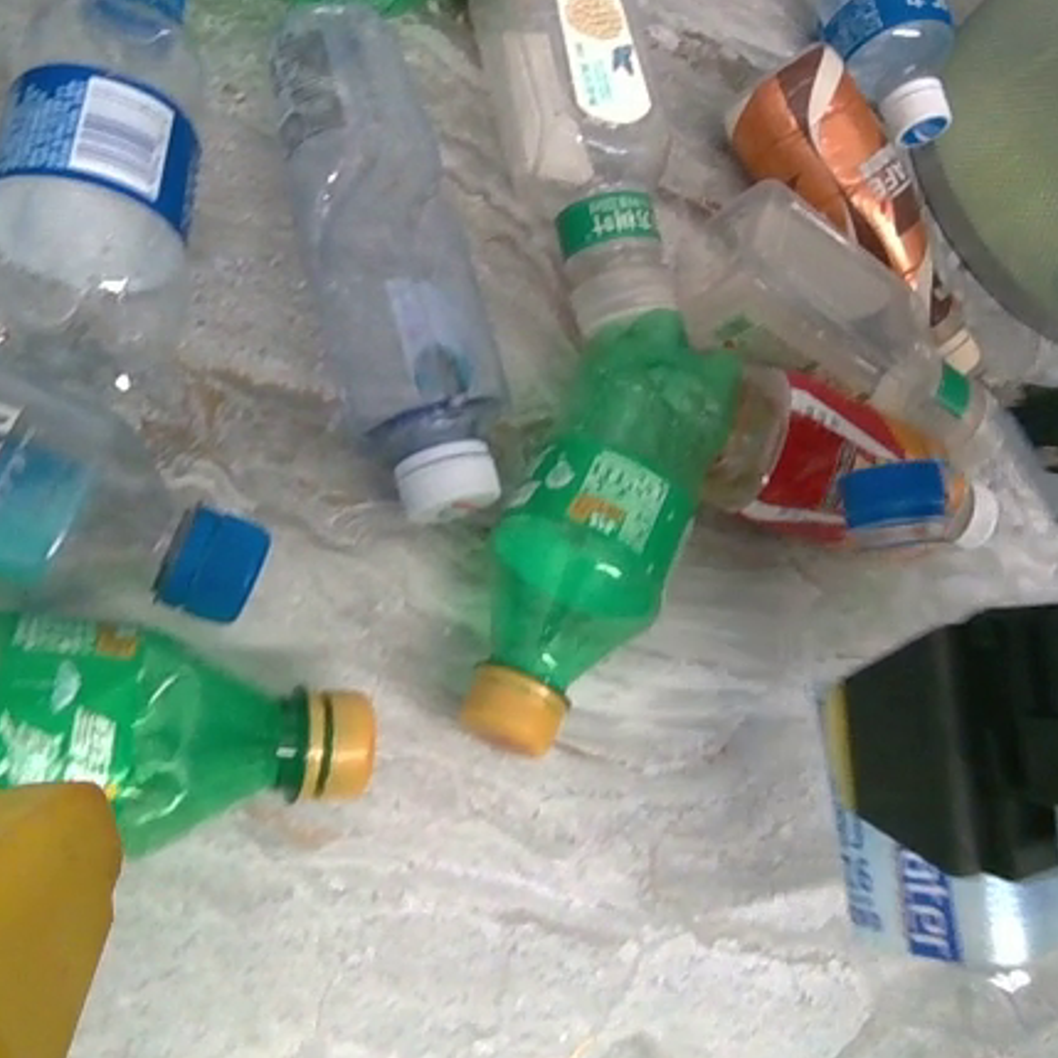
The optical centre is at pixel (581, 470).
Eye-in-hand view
Query: x, y, z in mm of the green bottle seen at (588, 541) relative to the camera (x right, y down, z forward)?
Result: (2, 22, 298)
